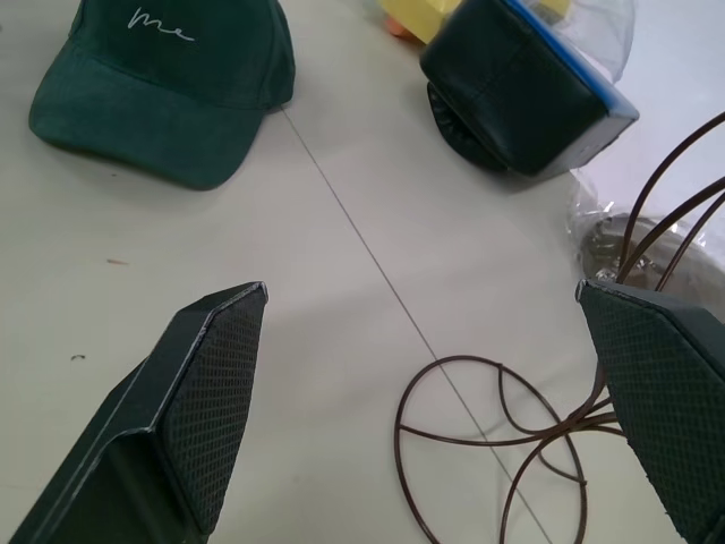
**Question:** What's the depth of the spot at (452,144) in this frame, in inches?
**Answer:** 21.4

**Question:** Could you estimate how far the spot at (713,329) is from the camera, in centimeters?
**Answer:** 7.1

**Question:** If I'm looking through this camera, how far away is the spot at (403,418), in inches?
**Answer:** 12.6

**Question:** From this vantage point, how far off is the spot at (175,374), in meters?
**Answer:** 0.064

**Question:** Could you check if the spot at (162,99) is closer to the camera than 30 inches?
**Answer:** Yes

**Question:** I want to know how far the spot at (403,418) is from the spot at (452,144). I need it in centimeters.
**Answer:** 35.4

